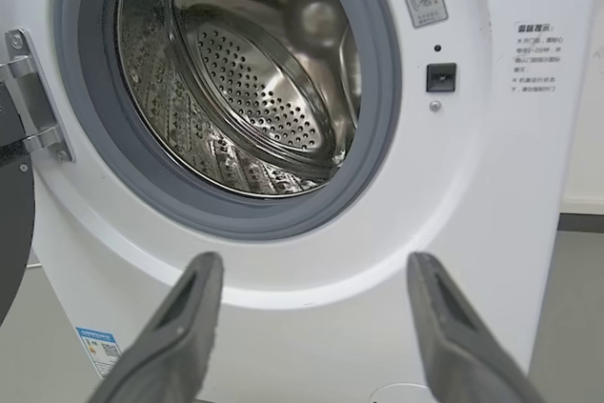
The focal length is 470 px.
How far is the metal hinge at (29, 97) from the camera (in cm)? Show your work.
Real size ~ 12.1 cm
Edges: (26, 32), (33, 153)
Size in the image = sqrt((33 - 26)**2 + (153 - 32)**2) = 121 px
Depth = focal length * real size / size in the image = 470 * 12.1 / 121 = 47.0 cm
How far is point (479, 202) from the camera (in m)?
0.395
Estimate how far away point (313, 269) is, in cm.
51.2
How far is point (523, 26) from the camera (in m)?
0.317
